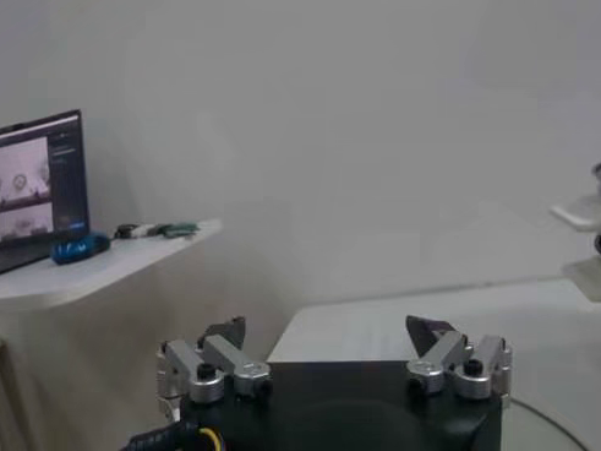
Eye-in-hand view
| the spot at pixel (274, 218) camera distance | 78.1 cm |
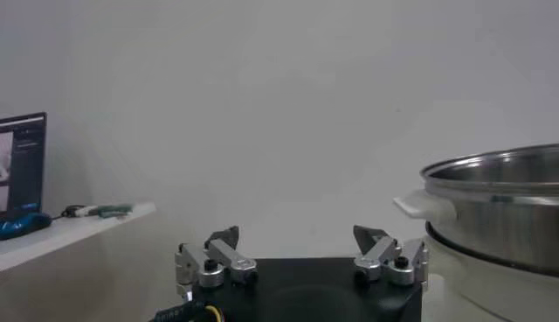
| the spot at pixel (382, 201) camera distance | 67.3 cm |
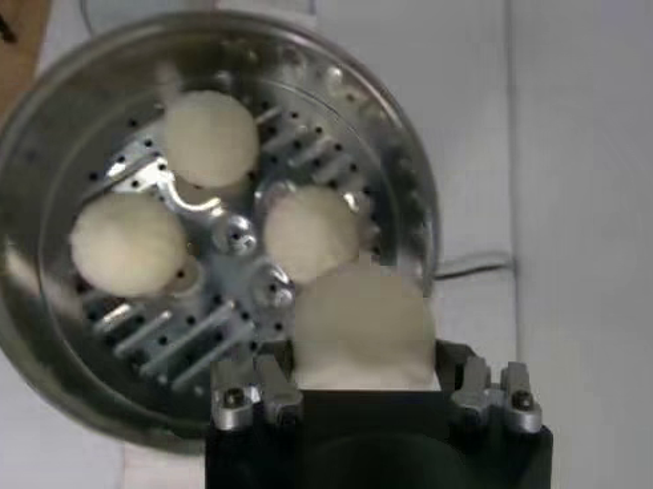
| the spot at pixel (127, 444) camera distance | 24.9 cm |
